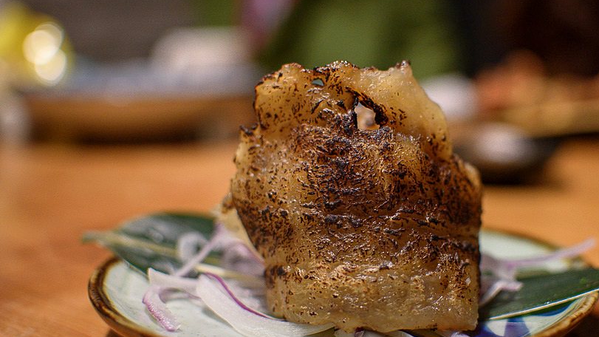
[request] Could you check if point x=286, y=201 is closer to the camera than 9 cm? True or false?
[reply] false
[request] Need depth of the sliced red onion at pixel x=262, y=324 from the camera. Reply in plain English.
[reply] Maybe 22 cm.
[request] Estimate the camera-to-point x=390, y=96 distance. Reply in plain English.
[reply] 23 cm, roughly.
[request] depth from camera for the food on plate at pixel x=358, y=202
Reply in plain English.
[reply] Close to 23 cm.
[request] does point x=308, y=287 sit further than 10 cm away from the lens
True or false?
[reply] true
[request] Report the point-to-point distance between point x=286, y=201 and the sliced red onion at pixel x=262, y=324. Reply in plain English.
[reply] Just about 3 cm.
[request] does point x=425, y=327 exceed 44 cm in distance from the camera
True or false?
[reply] false
